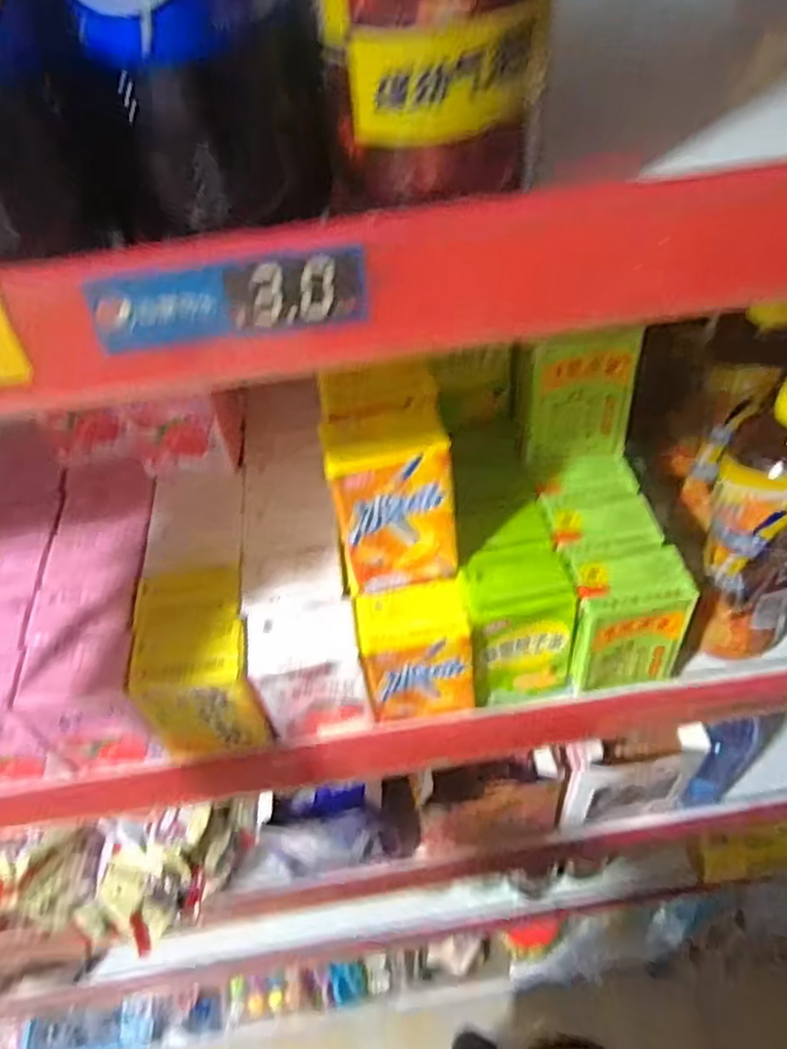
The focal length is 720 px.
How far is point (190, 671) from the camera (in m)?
0.43
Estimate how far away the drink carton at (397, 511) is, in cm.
41.6
